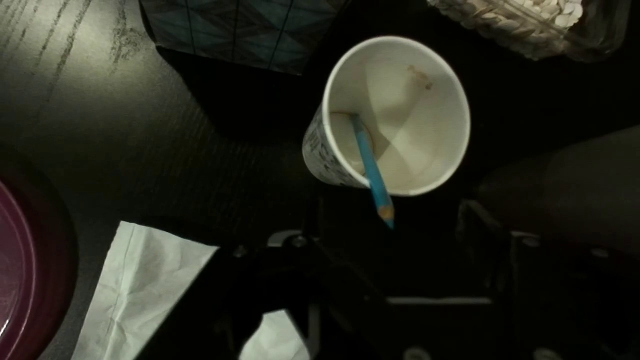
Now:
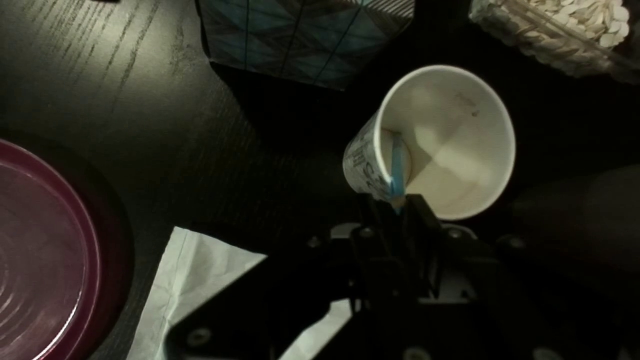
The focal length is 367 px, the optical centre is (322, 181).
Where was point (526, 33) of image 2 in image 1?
[483, 14]
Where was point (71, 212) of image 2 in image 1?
[3, 209]
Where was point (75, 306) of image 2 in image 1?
[9, 314]
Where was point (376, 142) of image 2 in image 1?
[325, 119]
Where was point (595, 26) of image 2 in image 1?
[550, 7]
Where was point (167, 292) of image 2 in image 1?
[114, 291]
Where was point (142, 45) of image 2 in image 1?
[80, 29]
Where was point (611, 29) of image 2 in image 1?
[565, 10]
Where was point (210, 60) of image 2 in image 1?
[156, 44]
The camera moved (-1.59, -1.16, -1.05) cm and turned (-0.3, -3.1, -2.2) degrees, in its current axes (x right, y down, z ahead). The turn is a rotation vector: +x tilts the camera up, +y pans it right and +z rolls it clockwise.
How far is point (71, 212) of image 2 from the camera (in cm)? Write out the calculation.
Same point in image 1: (3, 209)
Lens distortion: small
Without the rotation = (3, 209) rotated by (0.3, 3.1, 2.2) degrees = (36, 195)
Disparity in x = 36 − 71 = -35 px
Pixels from centre = 36 − 322 = -286 px
Depth = (focal length × move right − pixels from centre × move ahead) / disparity = (367 × (-1.59) − (-286) × (-1.05)) / (-35) = (-583.53 − 300.3) / (-35) = -883.83 / (-35) = 25.3 cm
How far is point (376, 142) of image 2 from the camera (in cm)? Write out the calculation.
Same point in image 1: (325, 119)
Lens distortion: small
Without the rotation = (325, 119) rotated by (0.3, 3.1, 2.2) degrees = (347, 117)
Disparity in x = 347 − 376 = -29 px
Pixels from centre = 347 − 322 = 25 px
Depth = (focal length × move right − pixels from centre × move ahead) / disparity = (367 × (-1.59) − 25 × (-1.05)) / (-29) = (-583.53 − (-26.25)) / (-29) = -557.28 / (-29) = 19.2 cm
